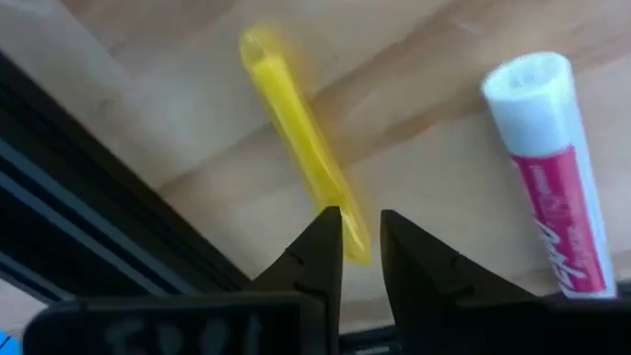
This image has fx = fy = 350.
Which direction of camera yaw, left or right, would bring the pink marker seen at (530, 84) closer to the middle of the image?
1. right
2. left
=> 1
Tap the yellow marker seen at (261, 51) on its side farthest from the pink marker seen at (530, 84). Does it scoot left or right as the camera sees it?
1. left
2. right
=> 2
